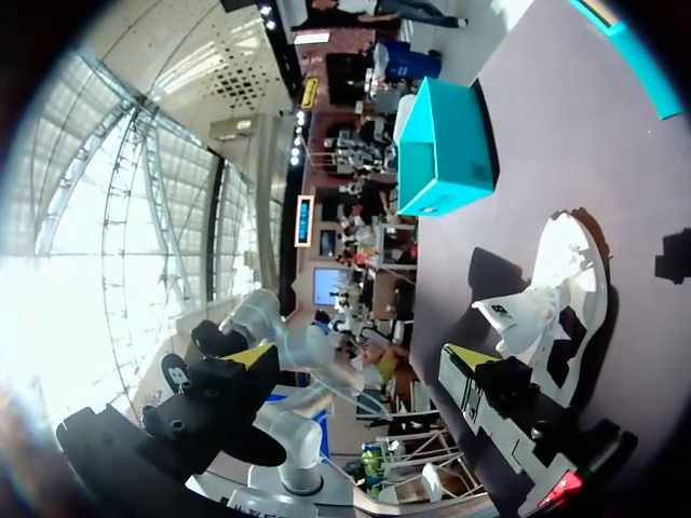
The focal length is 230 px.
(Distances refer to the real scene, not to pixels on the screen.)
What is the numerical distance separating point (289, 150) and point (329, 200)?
81.16 inches

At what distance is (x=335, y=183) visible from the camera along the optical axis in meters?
6.91

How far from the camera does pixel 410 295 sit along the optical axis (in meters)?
2.67

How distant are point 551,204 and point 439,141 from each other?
0.841ft

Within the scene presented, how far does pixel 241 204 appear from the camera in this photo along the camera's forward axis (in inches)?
226.03

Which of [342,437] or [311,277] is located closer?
[342,437]

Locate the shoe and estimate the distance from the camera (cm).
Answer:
(551,291), 18.4 cm

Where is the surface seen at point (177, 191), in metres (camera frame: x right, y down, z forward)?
(-4.377, -1.770, 3.916)

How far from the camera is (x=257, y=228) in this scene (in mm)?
6055

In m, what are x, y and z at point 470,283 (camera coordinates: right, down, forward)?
(0.277, 0.045, 0.530)

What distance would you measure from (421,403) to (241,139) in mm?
7066

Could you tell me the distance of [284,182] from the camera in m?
6.48

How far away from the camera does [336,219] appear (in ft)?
23.11

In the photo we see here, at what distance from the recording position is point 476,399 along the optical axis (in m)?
0.07

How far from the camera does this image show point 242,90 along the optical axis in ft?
13.98

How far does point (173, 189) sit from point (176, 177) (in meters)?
0.32

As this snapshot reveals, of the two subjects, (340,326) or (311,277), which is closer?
(340,326)

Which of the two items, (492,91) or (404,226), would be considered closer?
(492,91)
